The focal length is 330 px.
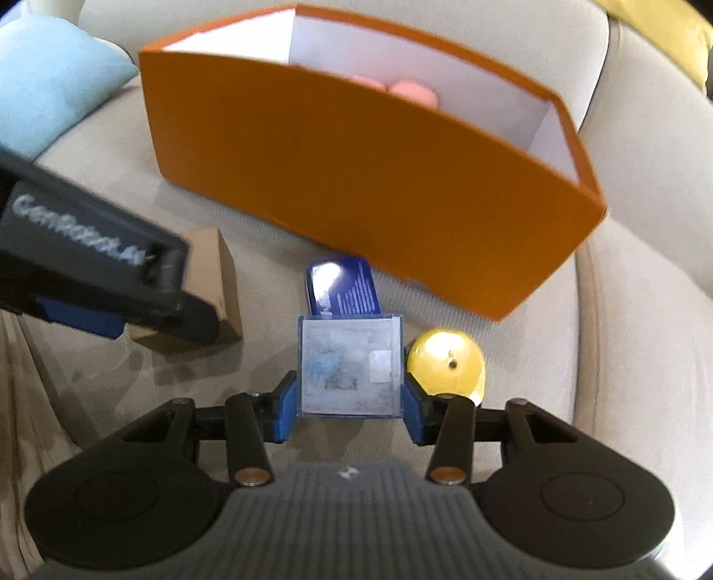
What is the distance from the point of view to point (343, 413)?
0.403ft

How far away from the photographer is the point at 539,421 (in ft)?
0.247

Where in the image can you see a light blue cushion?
(48, 80)

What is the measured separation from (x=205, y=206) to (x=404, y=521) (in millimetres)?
268

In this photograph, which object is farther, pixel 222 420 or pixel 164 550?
pixel 222 420

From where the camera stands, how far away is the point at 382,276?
0.236m

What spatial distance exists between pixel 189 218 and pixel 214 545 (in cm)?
25.5

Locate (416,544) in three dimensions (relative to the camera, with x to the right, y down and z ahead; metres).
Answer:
(0.010, 0.035, 0.039)

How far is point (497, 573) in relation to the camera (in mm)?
32

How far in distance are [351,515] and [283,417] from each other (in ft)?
0.199

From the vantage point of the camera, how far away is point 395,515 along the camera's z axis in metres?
0.046

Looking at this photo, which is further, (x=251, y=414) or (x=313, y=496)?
(x=251, y=414)

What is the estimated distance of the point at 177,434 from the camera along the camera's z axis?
67mm

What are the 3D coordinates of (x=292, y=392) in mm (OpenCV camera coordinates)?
(-20, 32, 119)

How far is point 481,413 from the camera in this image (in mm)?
90

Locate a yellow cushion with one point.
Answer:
(664, 31)

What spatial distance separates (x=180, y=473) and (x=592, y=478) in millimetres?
81

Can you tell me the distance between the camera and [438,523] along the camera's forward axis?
0.139 feet

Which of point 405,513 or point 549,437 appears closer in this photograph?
point 405,513
